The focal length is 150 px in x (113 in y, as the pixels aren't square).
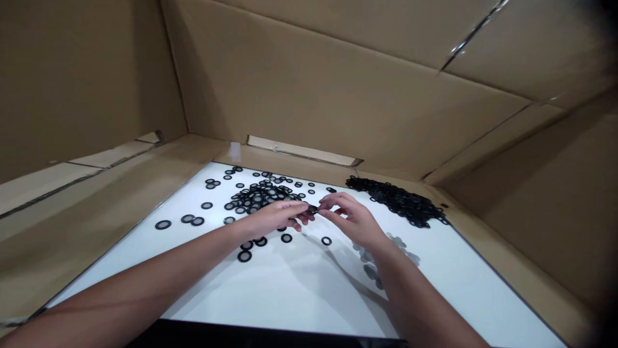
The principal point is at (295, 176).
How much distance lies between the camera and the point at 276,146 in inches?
27.42

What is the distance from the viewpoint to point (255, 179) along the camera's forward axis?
47.2 cm

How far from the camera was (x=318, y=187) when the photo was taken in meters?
0.520

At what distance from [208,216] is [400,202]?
0.573 m

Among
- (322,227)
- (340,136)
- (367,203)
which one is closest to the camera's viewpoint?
(322,227)

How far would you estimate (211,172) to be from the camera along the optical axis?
0.456 meters

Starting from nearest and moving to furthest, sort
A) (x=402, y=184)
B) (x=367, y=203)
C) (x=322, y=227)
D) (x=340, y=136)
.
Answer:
(x=322, y=227), (x=367, y=203), (x=340, y=136), (x=402, y=184)

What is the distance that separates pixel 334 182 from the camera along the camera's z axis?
55.8cm

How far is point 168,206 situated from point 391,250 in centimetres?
43.3

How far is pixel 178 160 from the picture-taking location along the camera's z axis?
460mm

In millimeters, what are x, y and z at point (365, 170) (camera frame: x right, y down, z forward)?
(315, -38, 683)

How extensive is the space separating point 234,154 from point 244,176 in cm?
14.2

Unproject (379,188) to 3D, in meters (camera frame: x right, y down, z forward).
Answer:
(0.309, 0.057, 0.558)

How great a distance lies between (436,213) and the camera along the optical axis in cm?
52.4

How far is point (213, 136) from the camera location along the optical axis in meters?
0.615

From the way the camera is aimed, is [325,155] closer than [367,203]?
No

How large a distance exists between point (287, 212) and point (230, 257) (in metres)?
0.156

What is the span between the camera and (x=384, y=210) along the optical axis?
496 mm

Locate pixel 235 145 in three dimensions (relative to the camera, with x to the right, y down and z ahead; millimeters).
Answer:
(-231, -163, 589)

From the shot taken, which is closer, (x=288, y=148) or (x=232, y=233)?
(x=232, y=233)

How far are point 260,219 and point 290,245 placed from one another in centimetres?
12.8

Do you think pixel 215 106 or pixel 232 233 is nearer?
pixel 232 233

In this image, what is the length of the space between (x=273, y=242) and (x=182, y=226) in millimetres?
186
